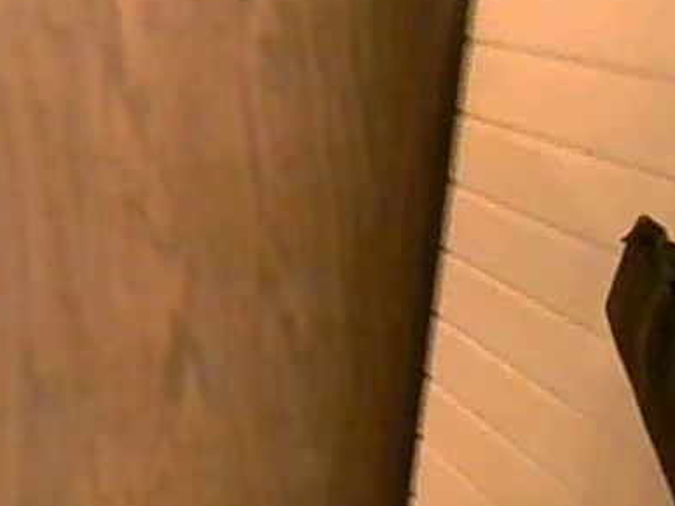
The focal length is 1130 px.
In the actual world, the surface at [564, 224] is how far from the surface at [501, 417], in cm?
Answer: Straight line: 6.1cm.
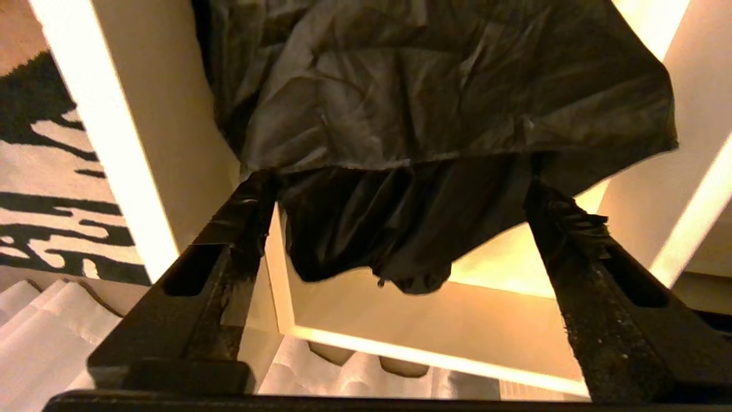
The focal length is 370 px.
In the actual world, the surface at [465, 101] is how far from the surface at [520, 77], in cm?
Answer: Straight line: 1.8cm.
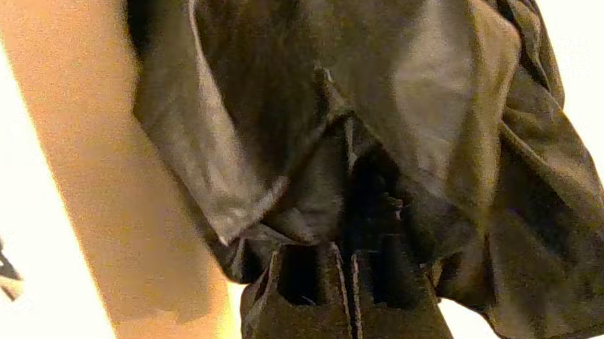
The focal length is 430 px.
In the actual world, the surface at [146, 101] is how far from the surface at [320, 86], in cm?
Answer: Straight line: 4.3cm.
